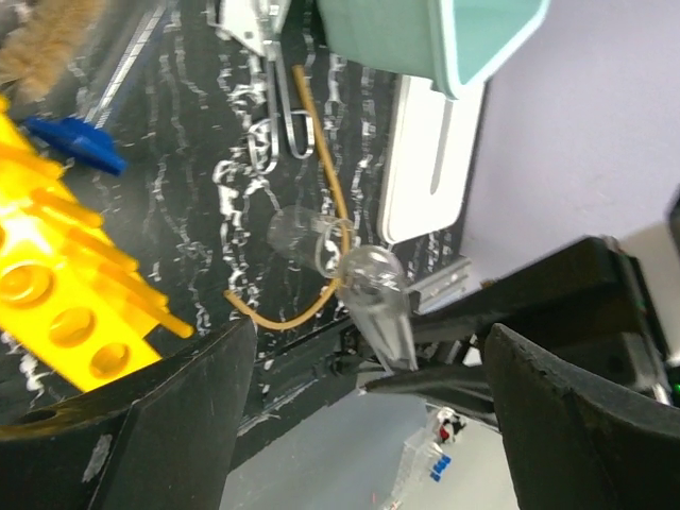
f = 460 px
From where this photo was taken, how far away is the brush? (in centimetres) Round it. Spell it out.
=> Twenty-four centimetres
Is the brush on the left or right of the gripper as seen in the photo?
=> Left
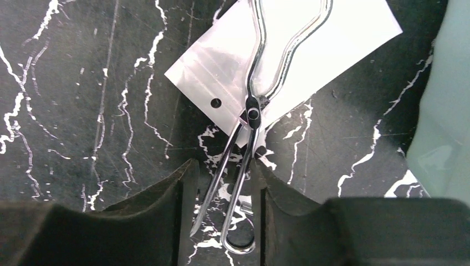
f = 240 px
From where this photo was taken, how far away is the white card? (in centimetres) Round it. Spell it out.
=> Twelve centimetres
